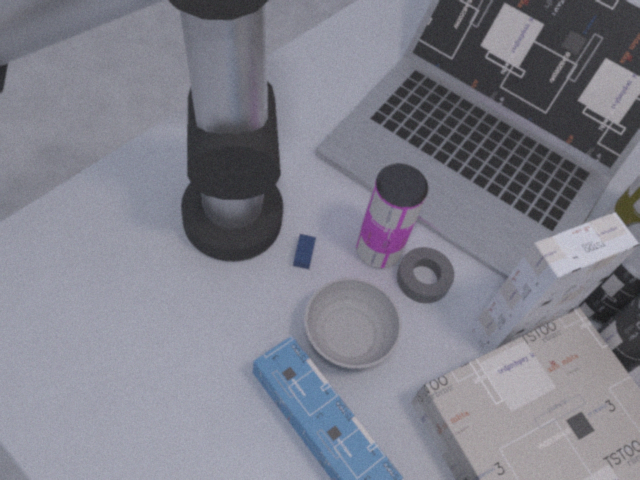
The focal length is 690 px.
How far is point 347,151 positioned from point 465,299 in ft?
0.752

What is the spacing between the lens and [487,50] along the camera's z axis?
89.3 centimetres

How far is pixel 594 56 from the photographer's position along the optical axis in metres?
0.843

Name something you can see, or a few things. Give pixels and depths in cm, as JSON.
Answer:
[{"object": "block", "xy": [304, 251], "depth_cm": 76.9}]

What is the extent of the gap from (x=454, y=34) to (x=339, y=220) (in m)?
0.305

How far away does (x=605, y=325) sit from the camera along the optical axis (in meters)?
0.722

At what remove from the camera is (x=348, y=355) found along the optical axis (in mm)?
722

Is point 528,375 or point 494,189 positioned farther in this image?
point 494,189

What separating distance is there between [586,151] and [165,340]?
22.24 inches

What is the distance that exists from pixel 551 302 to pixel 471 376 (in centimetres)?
10.4

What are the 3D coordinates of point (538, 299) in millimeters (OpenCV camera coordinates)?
(195, 53, 619)

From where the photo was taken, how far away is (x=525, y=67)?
0.879 meters

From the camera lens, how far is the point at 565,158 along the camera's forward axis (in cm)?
88.1

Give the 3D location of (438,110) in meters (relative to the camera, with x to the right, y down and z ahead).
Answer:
(0.154, -0.168, 0.897)

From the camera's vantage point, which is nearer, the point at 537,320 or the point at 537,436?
the point at 537,436

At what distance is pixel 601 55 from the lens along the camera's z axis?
0.839 m

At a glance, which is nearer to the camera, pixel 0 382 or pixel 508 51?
pixel 0 382

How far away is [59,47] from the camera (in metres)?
1.818
